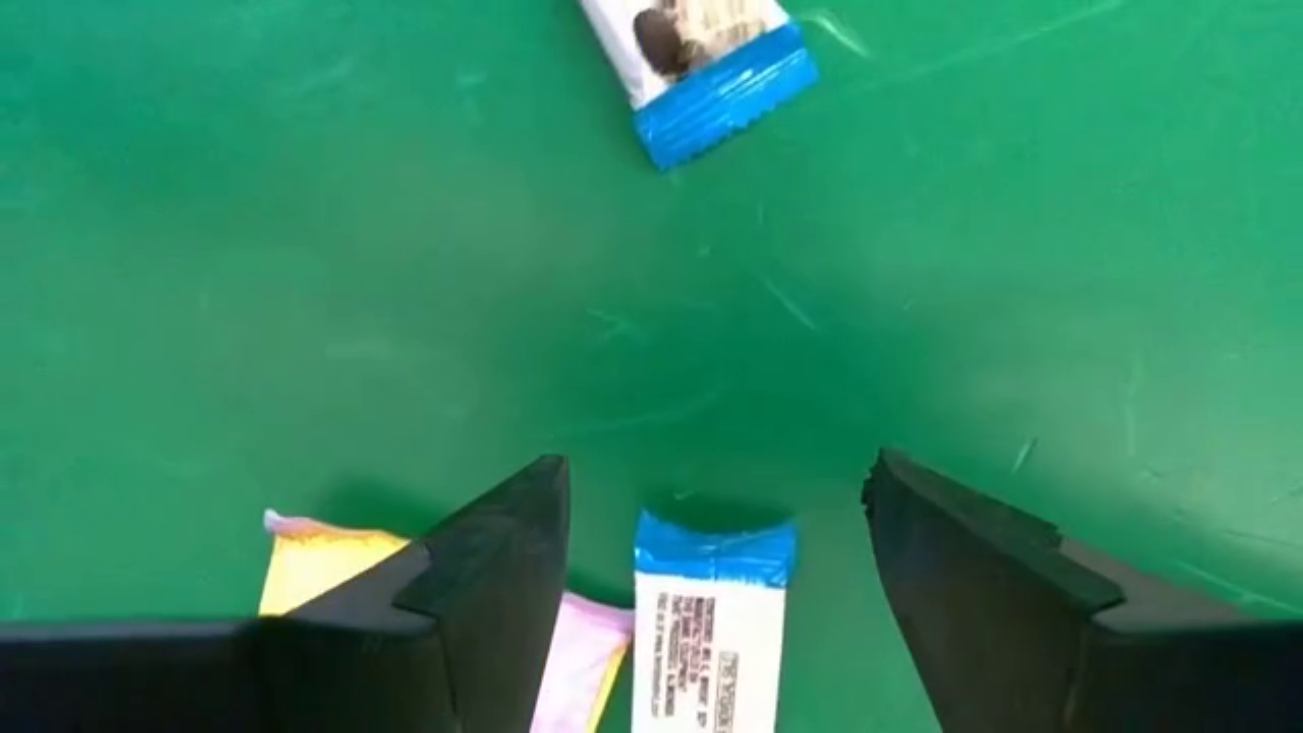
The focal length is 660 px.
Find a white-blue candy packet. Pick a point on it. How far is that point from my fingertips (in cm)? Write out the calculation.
Where the fingertips would meet: pixel (726, 478), depth ≈ 10.9 cm
White-blue candy packet: pixel (711, 622), depth ≈ 13.1 cm
Ahead = object depth - fingertip depth = 13.1 - 10.9 = 2.2 cm
Right of the fingertips ≈ -0.1 cm
Down from the fingertips ≈ 3.3 cm
Total distance = sqrt(ahead^2 + right^2 + down^2) = sqrt(2.2^2 + (-0.1)^2 + 3.3^2) = 4.0 cm
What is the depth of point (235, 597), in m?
0.149
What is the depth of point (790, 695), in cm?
14.0
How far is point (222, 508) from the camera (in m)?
0.146
